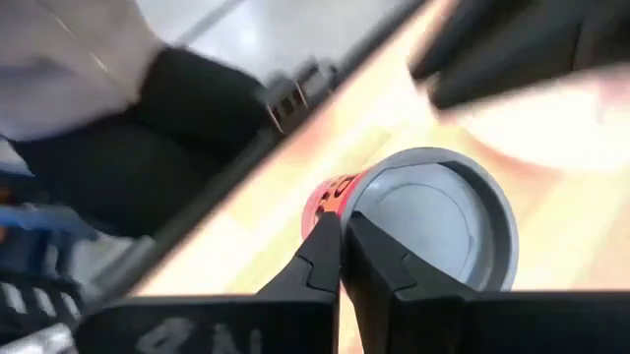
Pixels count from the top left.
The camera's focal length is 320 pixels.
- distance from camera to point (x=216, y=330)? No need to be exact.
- Somewhere near 35 mm.
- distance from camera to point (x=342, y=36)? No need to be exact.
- Somewhere near 1701 mm.
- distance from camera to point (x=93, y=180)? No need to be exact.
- Somewhere near 575 mm.
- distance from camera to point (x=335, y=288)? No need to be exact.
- Somewhere near 59 mm.
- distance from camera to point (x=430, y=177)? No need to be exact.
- Somewhere near 117 mm.
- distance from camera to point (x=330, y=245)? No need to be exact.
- Somewhere near 77 mm.
